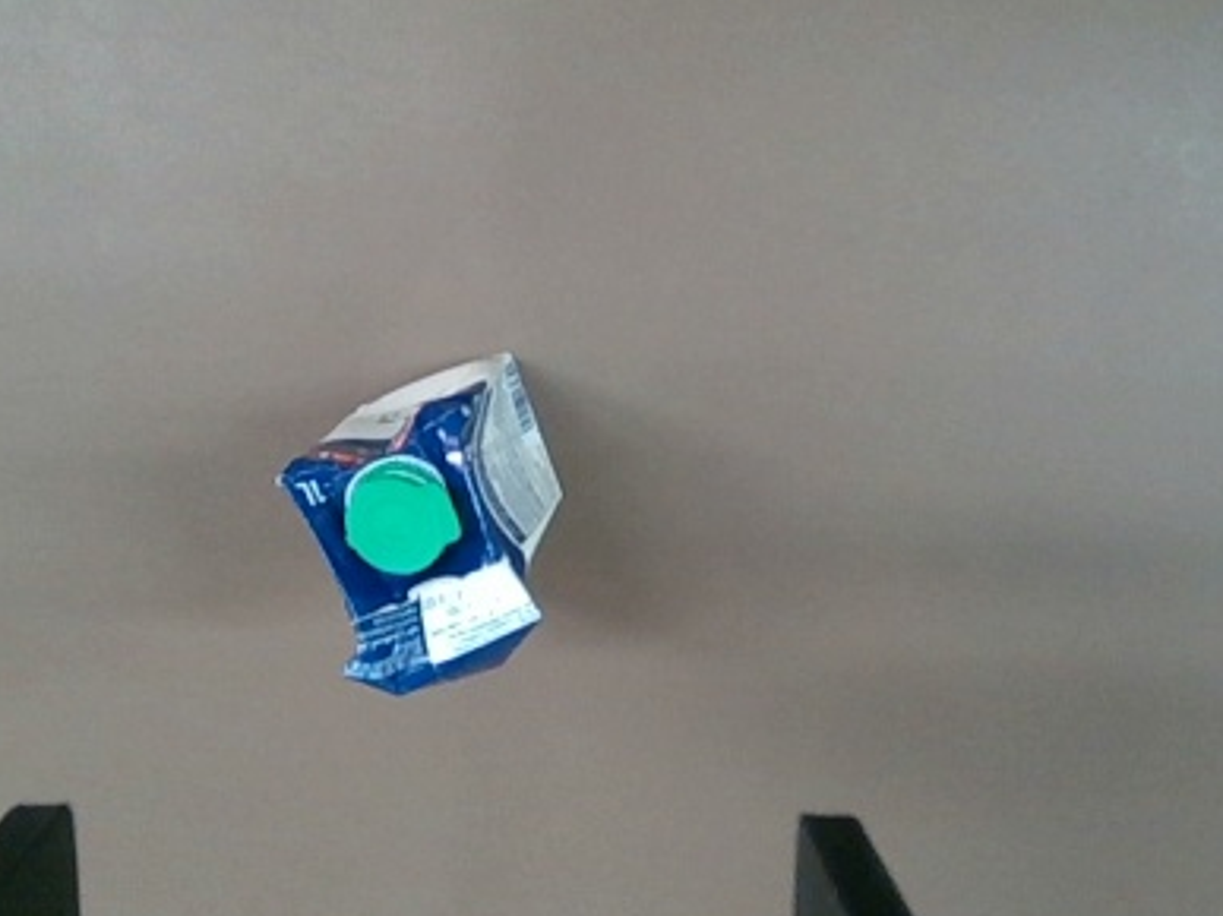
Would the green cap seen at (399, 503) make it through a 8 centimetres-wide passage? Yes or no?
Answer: Yes
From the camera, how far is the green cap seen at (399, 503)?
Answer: 351 millimetres from the camera.
